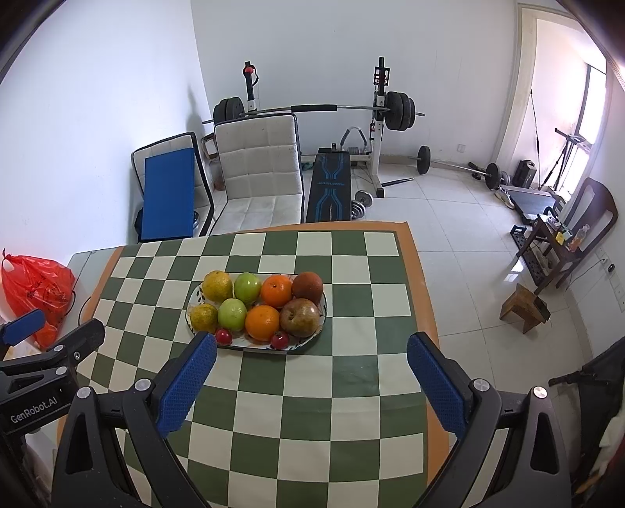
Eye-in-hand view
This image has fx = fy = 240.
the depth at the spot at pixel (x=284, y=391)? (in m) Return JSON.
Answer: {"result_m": 0.36}
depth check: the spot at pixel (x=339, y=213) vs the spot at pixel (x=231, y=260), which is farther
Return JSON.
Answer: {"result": "spot at pixel (x=339, y=213)"}
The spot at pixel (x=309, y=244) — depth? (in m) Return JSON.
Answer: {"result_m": 0.56}
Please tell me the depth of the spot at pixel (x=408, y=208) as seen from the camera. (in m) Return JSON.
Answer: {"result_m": 1.77}
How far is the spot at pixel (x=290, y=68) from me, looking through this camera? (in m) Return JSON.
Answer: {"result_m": 1.50}
